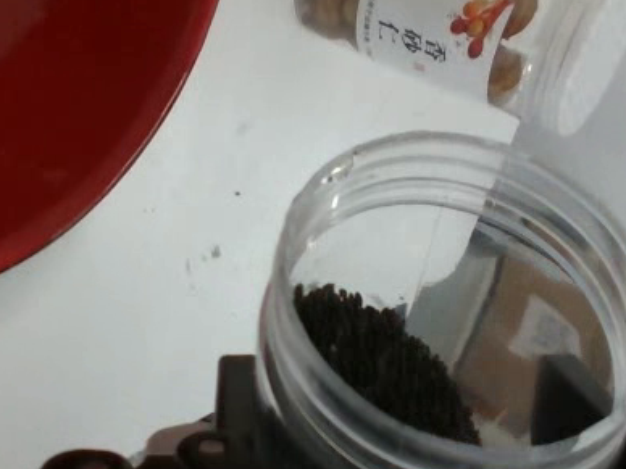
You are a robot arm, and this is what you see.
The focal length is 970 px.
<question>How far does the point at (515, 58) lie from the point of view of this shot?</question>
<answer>36.1 cm</answer>
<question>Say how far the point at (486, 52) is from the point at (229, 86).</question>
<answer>9.9 cm</answer>
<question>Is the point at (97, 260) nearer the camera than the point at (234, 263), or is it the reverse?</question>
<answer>The point at (97, 260)</answer>
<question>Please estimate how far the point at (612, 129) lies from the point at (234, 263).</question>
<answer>76.6 cm</answer>
